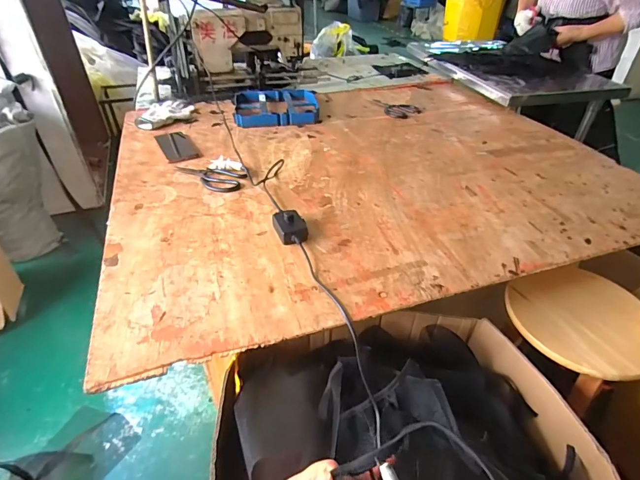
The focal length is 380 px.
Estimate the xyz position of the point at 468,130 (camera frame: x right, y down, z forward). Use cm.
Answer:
(44.6, -32.7, 111.9)

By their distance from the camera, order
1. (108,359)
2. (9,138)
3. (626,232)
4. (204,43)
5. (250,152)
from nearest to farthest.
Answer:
1. (108,359)
2. (626,232)
3. (250,152)
4. (204,43)
5. (9,138)

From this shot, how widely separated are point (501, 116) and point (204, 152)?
955mm

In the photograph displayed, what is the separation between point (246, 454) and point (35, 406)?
109.9cm

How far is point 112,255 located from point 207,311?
0.756 ft

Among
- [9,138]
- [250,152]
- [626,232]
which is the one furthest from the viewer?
[9,138]

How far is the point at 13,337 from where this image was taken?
145.5 centimetres

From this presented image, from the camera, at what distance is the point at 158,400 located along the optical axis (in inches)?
48.84

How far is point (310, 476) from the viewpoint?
0.30 meters

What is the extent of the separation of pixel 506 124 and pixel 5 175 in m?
1.94

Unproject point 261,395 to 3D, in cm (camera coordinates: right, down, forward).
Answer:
(-10.6, 28.2, 68.9)

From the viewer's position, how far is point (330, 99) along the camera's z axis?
134.0cm

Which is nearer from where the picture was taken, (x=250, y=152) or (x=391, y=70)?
(x=250, y=152)

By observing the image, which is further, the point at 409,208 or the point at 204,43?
the point at 204,43

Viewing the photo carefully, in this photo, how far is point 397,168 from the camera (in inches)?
36.06

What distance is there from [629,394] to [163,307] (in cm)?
110.6

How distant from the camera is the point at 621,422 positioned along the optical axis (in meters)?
0.95

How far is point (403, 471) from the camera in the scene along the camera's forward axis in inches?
21.03

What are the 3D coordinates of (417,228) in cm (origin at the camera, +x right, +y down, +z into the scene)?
(19.1, -2.3, 73.4)

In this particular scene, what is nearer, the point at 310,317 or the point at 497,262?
the point at 310,317

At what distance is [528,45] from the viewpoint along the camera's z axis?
148.2 centimetres

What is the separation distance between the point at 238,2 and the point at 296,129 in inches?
21.12

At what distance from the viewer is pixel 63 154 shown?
6.236ft
